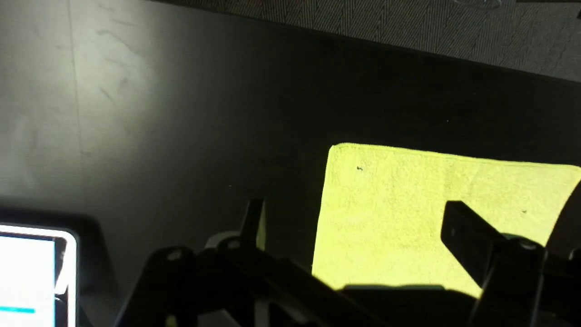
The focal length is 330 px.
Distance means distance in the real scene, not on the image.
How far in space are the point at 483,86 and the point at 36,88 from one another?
55.6 centimetres

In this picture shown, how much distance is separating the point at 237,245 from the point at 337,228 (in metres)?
0.41

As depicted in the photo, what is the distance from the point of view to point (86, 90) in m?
0.42

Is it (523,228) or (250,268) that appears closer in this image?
(250,268)

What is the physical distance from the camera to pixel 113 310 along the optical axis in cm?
56.9

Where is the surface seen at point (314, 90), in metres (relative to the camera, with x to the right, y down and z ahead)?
(0.028, -0.094, 0.418)

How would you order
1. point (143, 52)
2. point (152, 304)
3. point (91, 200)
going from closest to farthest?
point (152, 304) → point (143, 52) → point (91, 200)

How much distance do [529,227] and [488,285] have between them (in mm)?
524

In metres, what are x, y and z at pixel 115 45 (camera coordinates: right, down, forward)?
(-0.209, -0.141, 0.394)

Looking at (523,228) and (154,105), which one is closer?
(154,105)

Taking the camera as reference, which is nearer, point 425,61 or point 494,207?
point 425,61

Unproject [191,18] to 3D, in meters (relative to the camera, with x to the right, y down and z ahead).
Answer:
(-0.115, -0.168, 0.382)

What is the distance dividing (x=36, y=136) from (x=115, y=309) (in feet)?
1.02

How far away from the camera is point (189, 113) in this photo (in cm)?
43.0

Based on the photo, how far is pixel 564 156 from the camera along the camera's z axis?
45.7 cm

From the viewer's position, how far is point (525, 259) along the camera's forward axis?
0.11 m

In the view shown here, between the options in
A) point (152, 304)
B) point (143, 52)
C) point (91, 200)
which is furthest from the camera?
point (91, 200)

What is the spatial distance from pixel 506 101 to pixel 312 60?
0.25m

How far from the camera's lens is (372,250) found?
522 mm

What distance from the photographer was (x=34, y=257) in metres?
0.47

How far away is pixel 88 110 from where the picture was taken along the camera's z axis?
1.403 feet

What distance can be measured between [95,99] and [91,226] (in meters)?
0.20

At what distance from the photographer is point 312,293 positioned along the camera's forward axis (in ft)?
0.28
